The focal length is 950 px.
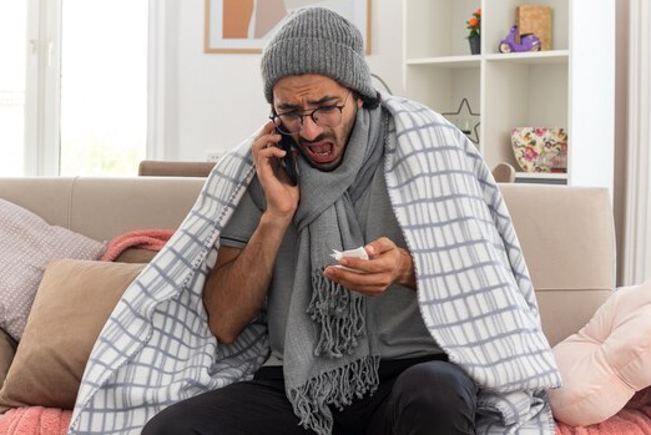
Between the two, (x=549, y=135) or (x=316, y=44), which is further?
(x=549, y=135)

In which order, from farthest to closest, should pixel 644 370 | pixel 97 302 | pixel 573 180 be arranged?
pixel 573 180 → pixel 97 302 → pixel 644 370

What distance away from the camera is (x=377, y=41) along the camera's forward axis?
4.52 m

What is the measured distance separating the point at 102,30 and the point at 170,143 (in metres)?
0.71

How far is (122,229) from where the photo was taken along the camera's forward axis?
2.52 meters

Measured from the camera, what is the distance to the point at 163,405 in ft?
6.36

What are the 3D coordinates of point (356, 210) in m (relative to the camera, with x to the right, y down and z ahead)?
(0.07, -0.02, 2.02)

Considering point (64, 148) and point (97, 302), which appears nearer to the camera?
point (97, 302)

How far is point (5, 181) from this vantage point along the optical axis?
261 centimetres

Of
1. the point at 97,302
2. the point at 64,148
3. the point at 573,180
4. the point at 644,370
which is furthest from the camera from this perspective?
the point at 64,148

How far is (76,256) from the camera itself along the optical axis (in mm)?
2431

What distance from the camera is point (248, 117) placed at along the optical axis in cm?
470

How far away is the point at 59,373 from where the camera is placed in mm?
2054

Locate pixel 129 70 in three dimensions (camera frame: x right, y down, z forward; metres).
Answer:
(-1.01, -0.76, 4.92)

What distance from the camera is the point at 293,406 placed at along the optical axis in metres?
1.86

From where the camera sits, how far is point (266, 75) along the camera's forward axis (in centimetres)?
196

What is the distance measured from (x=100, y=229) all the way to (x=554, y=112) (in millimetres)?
2148

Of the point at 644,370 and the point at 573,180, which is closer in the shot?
the point at 644,370

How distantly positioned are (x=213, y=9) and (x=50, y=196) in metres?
2.31

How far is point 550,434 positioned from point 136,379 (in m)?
0.83

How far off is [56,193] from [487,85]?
192 cm

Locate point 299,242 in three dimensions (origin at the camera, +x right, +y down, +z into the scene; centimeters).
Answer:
(-5, 5, 200)

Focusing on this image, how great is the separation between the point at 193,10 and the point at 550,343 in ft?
10.0
